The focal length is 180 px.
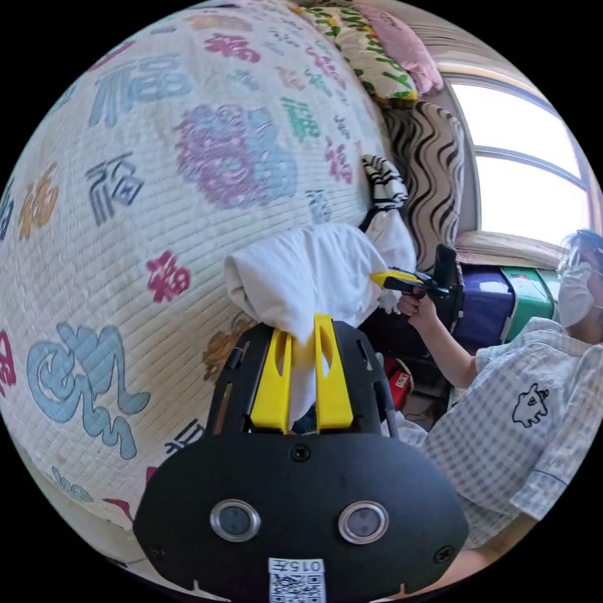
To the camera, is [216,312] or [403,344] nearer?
[216,312]

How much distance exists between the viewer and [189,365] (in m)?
0.176

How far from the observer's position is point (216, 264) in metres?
0.188

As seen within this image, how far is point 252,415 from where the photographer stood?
0.060 metres

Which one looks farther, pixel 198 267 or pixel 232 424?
pixel 198 267

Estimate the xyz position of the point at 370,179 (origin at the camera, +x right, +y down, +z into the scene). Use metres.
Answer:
(0.210, -0.376, 0.465)

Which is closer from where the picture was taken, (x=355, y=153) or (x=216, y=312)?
(x=216, y=312)

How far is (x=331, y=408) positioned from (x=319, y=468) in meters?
0.026

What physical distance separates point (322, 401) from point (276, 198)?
0.255 metres

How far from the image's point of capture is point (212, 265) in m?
0.184

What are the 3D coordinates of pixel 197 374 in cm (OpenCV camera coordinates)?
(-12.4, 8.5, 18.4)

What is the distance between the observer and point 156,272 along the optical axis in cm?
14.0

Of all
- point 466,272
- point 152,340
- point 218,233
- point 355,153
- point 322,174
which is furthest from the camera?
point 466,272

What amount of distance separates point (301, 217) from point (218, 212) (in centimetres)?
14.1

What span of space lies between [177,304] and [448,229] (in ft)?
3.600

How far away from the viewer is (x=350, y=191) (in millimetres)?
385

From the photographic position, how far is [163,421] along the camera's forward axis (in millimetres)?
148

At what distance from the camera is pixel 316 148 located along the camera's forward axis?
27.9 cm

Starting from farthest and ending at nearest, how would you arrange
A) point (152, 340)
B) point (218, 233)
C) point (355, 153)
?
point (355, 153)
point (218, 233)
point (152, 340)

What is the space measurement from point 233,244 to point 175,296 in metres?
0.089

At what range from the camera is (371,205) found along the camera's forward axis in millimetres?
486

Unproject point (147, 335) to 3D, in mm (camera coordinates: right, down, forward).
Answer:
(-153, 31, 139)

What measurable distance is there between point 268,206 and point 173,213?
12.6 centimetres
